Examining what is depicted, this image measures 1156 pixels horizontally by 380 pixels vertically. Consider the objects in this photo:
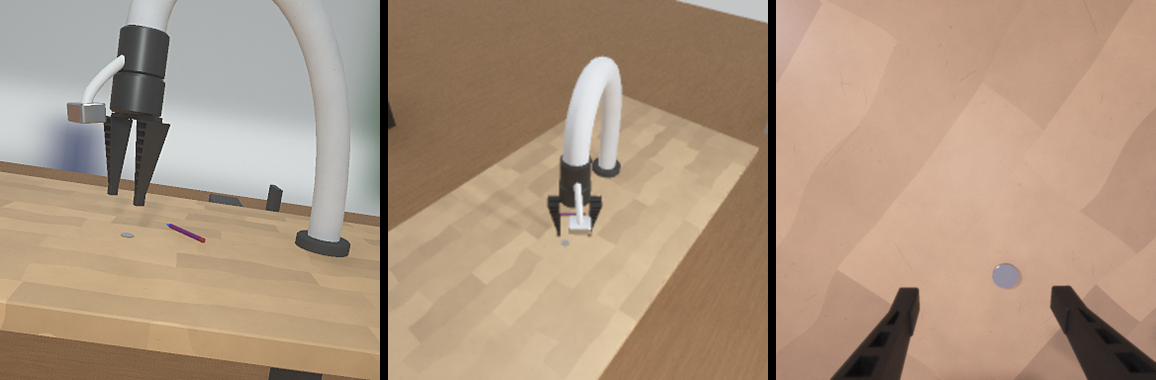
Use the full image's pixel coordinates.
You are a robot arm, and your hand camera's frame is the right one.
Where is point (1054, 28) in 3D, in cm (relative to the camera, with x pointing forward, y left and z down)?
(14.1, -5.6, -10.2)

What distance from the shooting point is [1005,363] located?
18.6 cm

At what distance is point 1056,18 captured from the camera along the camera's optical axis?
0.14m

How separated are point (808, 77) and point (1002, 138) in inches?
5.38

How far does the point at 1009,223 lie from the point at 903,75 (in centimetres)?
12.6

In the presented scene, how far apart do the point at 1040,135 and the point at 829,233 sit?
0.17 metres

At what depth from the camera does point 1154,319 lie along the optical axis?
0.18 m

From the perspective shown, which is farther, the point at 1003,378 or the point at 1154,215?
the point at 1003,378

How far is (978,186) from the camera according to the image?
16.0 centimetres

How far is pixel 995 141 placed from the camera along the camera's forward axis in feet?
0.51

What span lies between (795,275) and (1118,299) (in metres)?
0.25

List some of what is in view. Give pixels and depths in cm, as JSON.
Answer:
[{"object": "coin", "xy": [1005, 276], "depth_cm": 17.0}]

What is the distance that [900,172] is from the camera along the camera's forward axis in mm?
159

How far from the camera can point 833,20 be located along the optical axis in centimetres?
14.3

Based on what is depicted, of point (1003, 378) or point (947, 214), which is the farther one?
point (1003, 378)

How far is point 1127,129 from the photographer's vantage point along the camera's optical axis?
0.15 metres

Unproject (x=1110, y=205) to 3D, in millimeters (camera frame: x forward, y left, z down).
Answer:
(161, -104, 11)

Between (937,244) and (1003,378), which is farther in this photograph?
(1003,378)
